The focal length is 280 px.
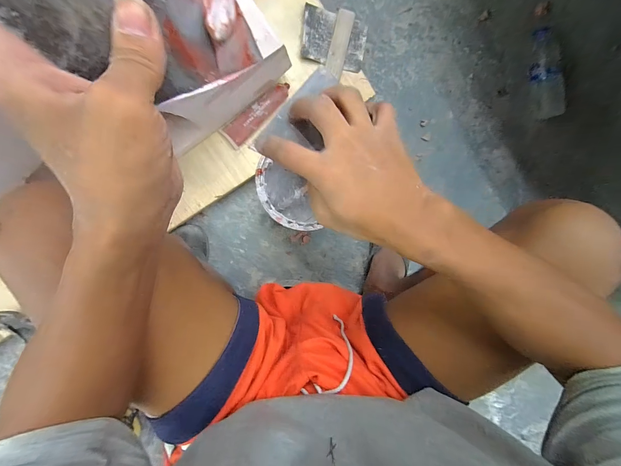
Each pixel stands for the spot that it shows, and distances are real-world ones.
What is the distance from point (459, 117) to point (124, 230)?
0.790 m

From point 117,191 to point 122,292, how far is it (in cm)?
8.2

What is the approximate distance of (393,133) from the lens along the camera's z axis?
0.245 m

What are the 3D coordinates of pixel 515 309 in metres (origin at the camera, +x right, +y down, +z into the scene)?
(0.173, 0.064, 0.238)

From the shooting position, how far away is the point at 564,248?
0.300 m

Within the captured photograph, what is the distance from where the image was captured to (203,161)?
0.611 m

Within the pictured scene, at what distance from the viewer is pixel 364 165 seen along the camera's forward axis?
0.218 meters

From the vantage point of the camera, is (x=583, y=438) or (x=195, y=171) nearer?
(x=583, y=438)

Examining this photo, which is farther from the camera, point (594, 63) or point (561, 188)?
point (561, 188)

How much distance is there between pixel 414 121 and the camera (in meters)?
0.709

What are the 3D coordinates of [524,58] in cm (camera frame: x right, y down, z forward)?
(56.1, -45.7, 73.7)

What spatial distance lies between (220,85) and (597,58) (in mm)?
961

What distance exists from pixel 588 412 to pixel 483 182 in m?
0.655

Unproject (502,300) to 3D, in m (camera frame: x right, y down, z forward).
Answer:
(0.163, 0.057, 0.239)

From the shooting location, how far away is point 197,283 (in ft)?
1.122

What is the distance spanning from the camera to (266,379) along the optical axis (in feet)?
1.195

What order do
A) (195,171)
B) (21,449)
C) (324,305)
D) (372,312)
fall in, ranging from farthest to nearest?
(195,171), (324,305), (372,312), (21,449)

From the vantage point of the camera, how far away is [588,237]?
0.292 metres

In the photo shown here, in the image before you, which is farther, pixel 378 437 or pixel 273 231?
pixel 273 231

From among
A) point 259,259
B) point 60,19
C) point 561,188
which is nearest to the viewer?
point 60,19

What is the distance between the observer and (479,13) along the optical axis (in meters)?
0.729

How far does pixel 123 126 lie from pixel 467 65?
2.802 feet

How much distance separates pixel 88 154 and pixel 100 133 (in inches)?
0.50
